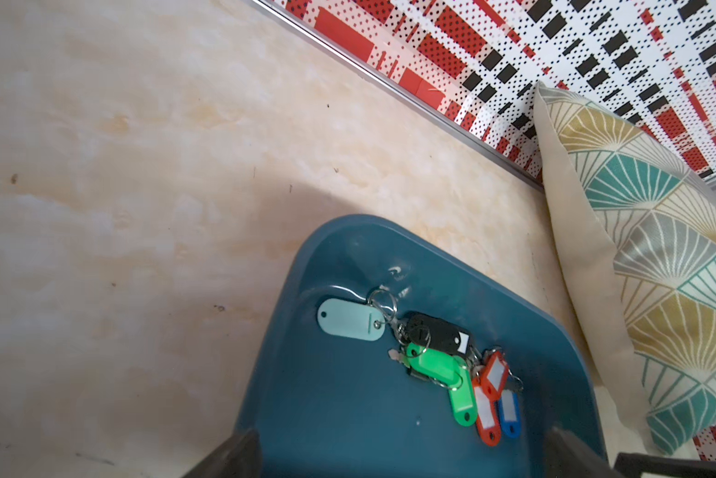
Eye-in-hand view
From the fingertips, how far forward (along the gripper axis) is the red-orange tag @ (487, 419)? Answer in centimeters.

Close to 10.8 cm.

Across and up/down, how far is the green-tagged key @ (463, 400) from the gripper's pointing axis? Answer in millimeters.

It's 50 mm to the right and 102 mm down in the gripper's frame.

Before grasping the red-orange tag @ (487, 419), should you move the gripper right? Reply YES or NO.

YES.

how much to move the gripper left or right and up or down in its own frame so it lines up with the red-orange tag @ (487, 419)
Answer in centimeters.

To line the gripper up with the red-orange tag @ (487, 419) in its own frame, it should move 7.1 cm to the right and 12.0 cm down.

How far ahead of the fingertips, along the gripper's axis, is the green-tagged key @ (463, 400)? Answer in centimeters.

Estimated 11.1 cm.

